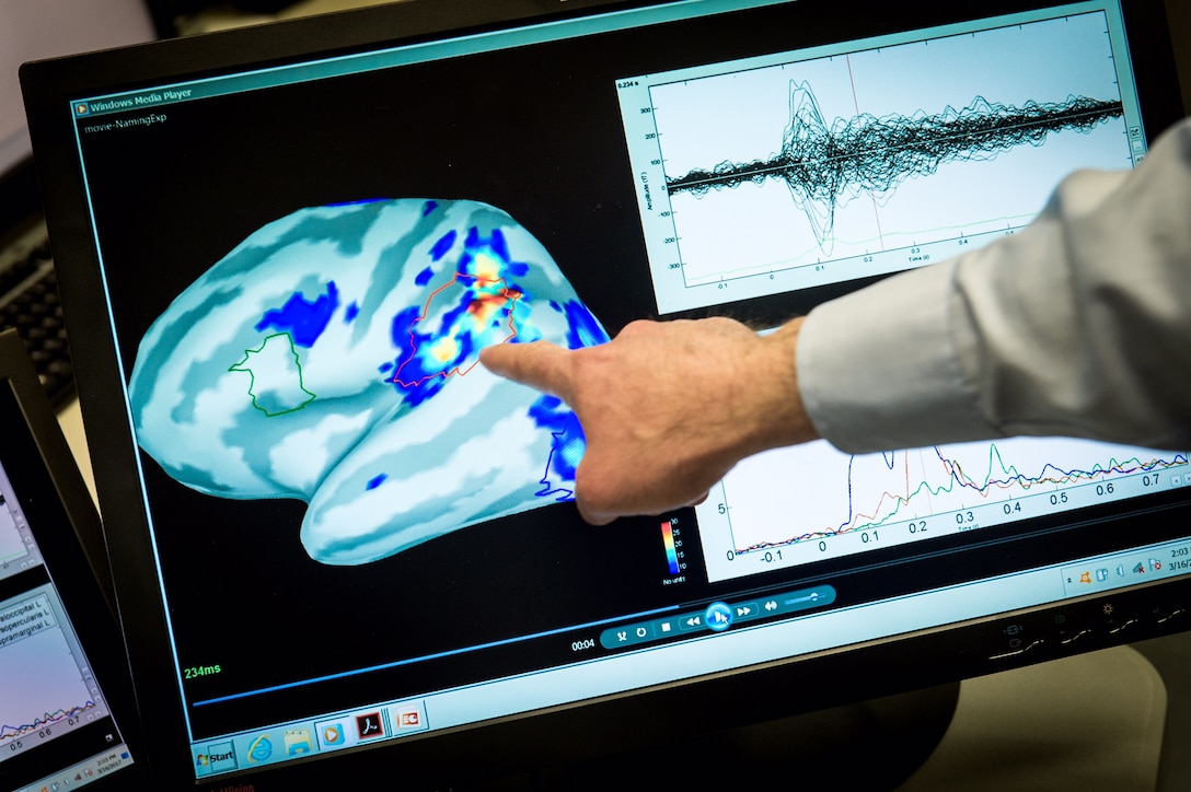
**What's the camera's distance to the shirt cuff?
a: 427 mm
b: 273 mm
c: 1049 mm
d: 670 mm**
d

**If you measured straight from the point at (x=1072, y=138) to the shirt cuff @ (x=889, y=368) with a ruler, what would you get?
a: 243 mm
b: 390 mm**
a

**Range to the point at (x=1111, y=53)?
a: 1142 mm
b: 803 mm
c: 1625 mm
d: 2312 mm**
b

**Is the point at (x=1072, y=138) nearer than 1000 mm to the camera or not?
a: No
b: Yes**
b

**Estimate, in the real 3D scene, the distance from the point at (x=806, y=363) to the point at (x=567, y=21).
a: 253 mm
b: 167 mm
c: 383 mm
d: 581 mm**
a

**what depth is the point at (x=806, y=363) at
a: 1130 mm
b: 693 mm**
b

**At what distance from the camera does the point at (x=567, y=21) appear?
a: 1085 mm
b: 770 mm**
b

